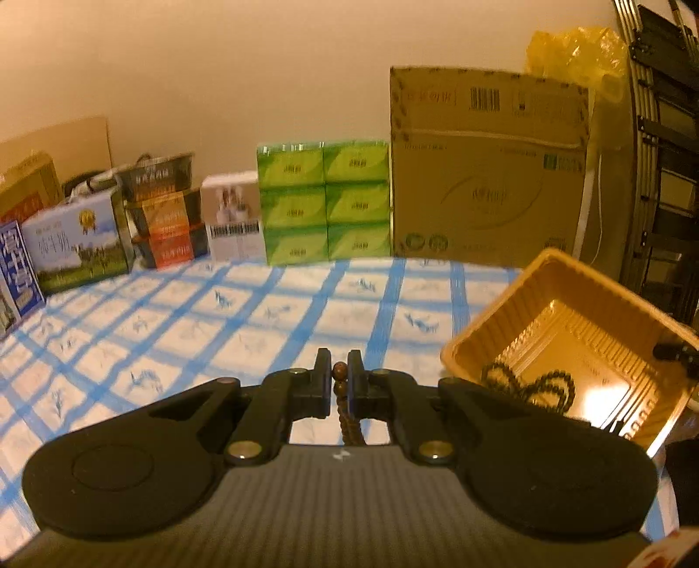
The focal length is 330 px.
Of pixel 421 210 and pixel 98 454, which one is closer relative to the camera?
pixel 98 454

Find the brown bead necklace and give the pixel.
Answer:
[340,372]

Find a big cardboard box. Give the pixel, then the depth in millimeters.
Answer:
[485,184], 569 millimeters

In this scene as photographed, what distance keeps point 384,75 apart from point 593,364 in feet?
3.494

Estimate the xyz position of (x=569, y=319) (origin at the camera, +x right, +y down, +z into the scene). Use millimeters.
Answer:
(306, 59, 354)

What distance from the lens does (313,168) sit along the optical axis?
2.047ft

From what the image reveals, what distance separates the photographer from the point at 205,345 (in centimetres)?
45.7

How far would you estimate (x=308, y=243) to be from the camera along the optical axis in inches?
26.63

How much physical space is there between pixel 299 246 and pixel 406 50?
813 mm

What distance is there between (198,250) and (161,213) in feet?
0.430

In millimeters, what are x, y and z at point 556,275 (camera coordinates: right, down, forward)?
(288, -1, 367)

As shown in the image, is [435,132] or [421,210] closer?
[435,132]

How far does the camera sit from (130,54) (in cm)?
110.6

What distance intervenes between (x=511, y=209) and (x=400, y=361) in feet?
1.282

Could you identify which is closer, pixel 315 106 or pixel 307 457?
pixel 307 457

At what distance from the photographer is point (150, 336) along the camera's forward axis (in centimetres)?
47.2

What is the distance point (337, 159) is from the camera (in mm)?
623

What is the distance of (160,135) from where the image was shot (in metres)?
1.300

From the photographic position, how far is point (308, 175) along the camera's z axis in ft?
2.061
